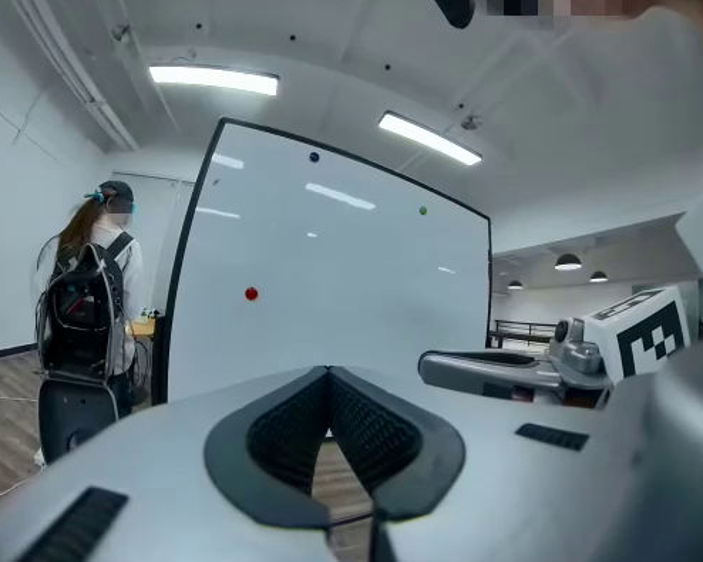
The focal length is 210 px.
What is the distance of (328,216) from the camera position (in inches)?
21.97

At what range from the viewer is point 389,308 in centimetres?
64.2

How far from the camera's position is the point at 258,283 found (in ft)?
1.60

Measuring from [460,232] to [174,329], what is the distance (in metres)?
0.97

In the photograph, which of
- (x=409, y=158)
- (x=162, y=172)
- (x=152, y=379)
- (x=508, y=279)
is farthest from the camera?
(x=508, y=279)

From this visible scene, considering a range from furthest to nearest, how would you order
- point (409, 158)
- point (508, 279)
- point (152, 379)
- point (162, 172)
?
point (508, 279)
point (409, 158)
point (162, 172)
point (152, 379)

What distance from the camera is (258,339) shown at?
488 millimetres

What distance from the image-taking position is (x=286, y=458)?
71mm

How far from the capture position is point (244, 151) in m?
0.46

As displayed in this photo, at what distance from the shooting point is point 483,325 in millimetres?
850

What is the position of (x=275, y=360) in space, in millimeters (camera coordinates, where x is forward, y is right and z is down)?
(505, -187, 203)

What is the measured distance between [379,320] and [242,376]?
397 mm

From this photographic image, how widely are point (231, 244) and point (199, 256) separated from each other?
3.16 inches

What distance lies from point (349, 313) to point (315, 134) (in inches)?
115.70

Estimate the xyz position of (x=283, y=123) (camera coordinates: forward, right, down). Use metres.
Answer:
(2.340, -0.884, -2.114)

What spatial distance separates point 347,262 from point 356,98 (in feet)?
8.22

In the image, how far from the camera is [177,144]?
78.66 inches

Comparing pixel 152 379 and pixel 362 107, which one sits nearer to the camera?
pixel 152 379

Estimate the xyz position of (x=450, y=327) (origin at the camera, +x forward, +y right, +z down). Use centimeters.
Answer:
(75.6, 36.3, 17.5)

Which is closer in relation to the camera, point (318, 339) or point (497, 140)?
point (318, 339)

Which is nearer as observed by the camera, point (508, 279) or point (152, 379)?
point (152, 379)

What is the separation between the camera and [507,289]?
4158mm

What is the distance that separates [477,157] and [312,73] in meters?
2.02
